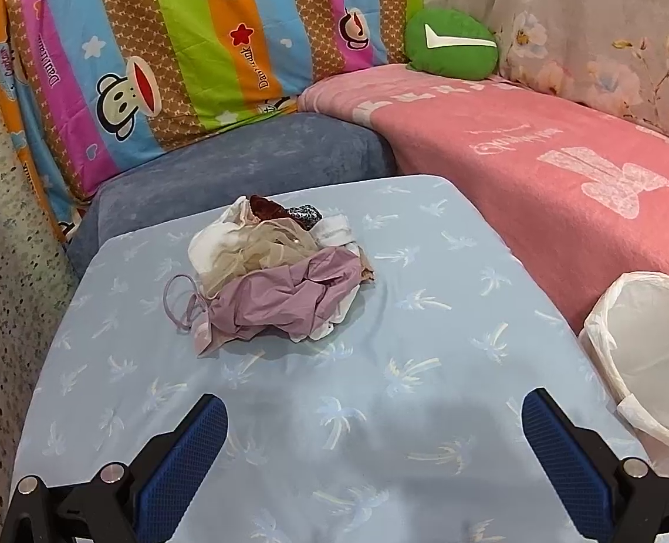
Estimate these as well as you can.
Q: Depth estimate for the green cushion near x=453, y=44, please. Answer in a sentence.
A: It's roughly 1.069 m from the lens.
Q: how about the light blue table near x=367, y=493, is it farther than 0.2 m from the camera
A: yes
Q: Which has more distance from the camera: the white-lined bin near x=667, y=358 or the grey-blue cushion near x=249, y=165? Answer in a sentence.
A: The grey-blue cushion lies farther out.
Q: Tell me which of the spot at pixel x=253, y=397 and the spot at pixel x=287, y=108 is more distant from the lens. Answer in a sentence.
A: It would be the spot at pixel x=287, y=108.
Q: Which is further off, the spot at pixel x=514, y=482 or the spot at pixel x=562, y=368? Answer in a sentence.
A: It's the spot at pixel x=562, y=368.
